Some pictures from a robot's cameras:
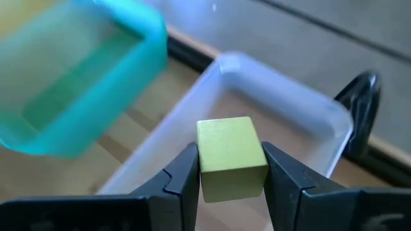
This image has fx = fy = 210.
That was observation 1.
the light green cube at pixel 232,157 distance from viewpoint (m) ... 0.09
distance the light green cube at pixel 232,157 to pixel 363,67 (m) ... 1.64
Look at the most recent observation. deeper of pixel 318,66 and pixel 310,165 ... pixel 318,66
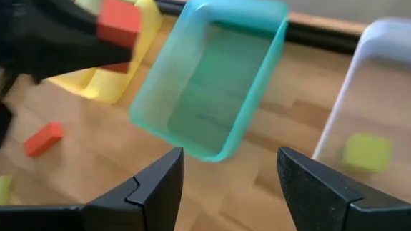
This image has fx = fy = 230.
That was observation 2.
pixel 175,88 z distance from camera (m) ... 0.32
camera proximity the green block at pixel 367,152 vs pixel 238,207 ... green block at pixel 367,152
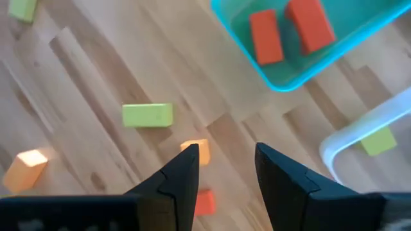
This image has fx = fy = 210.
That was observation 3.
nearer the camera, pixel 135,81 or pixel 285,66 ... pixel 285,66
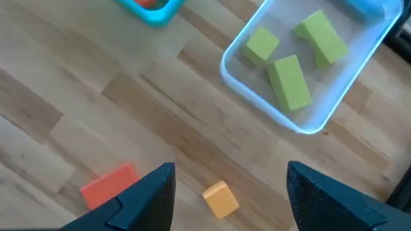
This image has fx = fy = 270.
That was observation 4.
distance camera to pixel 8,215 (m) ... 0.31
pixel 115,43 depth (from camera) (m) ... 0.33
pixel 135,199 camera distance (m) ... 0.07
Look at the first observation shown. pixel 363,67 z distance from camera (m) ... 1.35
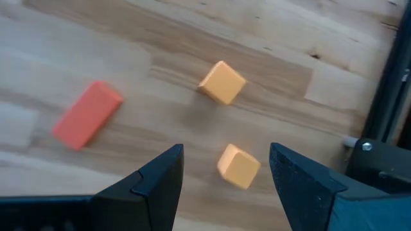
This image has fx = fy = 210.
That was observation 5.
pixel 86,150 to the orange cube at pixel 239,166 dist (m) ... 0.15
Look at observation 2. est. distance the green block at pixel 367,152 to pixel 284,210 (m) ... 0.10
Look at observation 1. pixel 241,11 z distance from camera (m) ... 1.56
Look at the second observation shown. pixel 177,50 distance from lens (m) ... 0.31
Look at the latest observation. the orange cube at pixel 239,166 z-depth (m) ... 0.20
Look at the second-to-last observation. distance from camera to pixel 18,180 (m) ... 0.31
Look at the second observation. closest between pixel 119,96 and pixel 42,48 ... pixel 42,48
